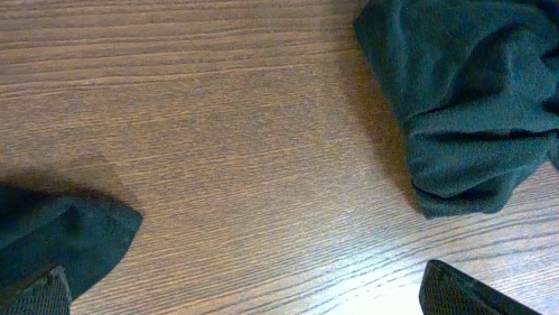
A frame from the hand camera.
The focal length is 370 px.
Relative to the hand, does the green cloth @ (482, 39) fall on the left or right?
Measured against the claw, the green cloth @ (482, 39) lies right.
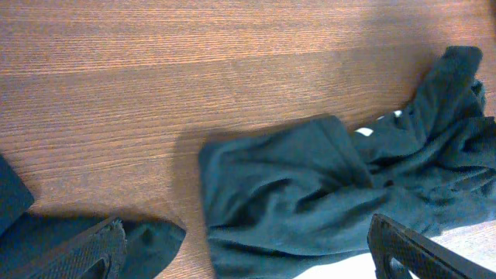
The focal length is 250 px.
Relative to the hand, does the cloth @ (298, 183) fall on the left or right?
Measured against the claw, the cloth @ (298, 183) lies right.
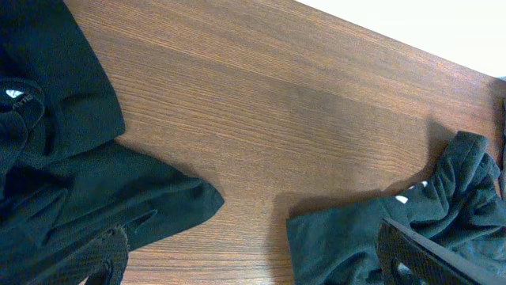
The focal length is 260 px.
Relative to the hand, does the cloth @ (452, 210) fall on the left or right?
Measured against the claw, the cloth @ (452, 210) lies right.
